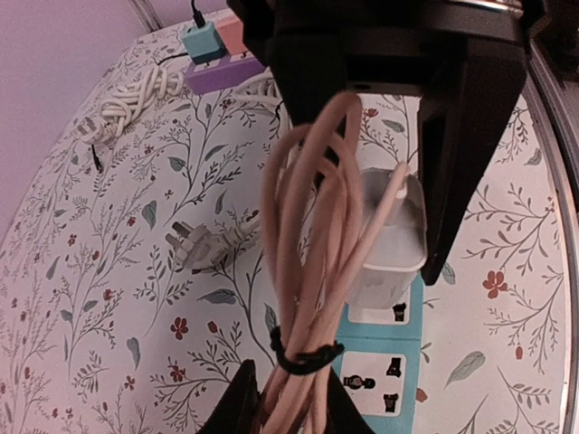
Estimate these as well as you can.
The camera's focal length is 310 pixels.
<question>If some code reports x(the teal power strip at <384, 372>) < x(the purple power strip at <226, 72>) for this photo, which way across the image, right or left, does its x-axis run?</question>
<answer>left</answer>
<question>If a cord tied at the lens exactly reached the purple power strip at <226, 72>, would it be too short for the loose white plug at <194, 245>?</question>
<answer>no</answer>
<question>If the teal power strip at <384, 372> were slid left in the camera's view with the gripper held still, would the two get closer?</question>
<answer>yes</answer>
<question>If you slide a sheet of paper down over the printed photo from its top edge, which of the teal power strip at <384, 372> or the loose white plug at <194, 245> gets hidden first?</question>
<answer>the loose white plug</answer>
<question>Suppose I mirror this picture across its horizontal axis. Would the loose white plug at <194, 245> then appear on the right or left?</question>
<answer>left</answer>
<question>Would the loose white plug at <194, 245> be cut away before the middle if you cropped the photo bit by bit from its right side?</question>
<answer>no</answer>
